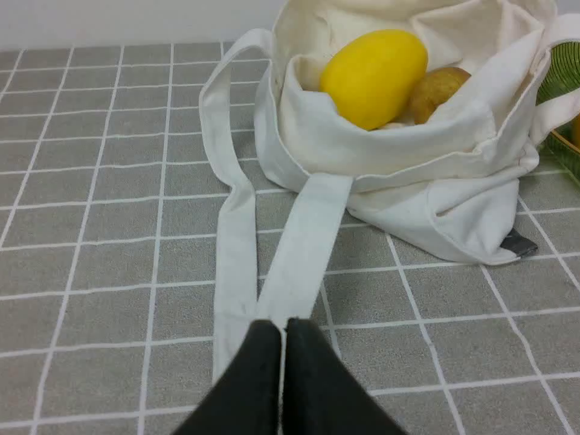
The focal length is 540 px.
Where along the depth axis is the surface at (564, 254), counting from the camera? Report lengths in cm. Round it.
33 centimetres
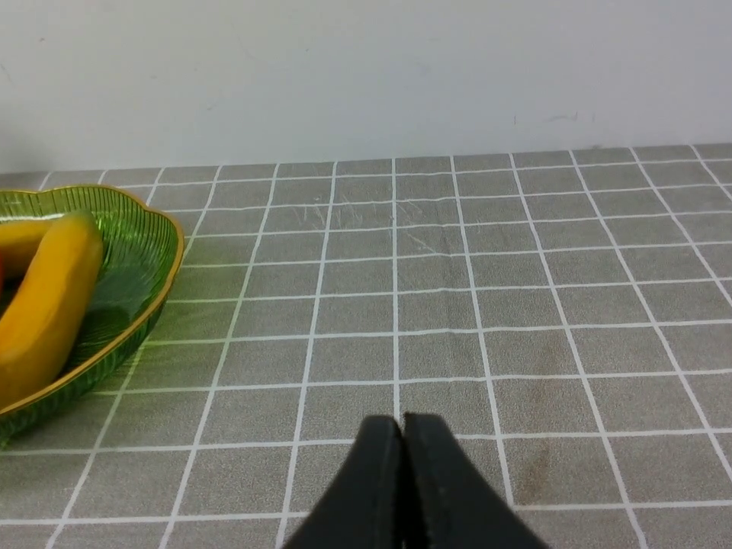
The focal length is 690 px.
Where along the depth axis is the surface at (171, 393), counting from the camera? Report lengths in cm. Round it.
35 centimetres
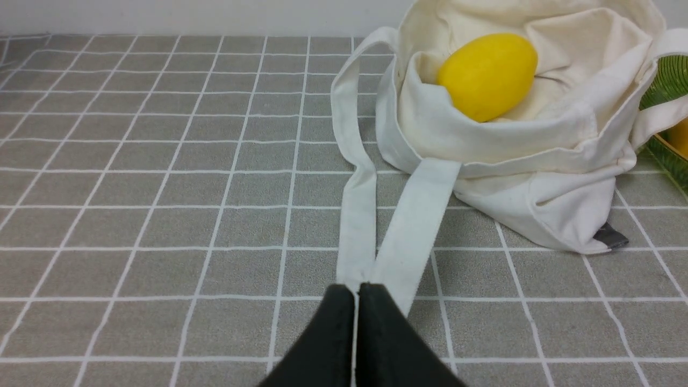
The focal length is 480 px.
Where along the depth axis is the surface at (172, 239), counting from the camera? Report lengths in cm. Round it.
31 centimetres
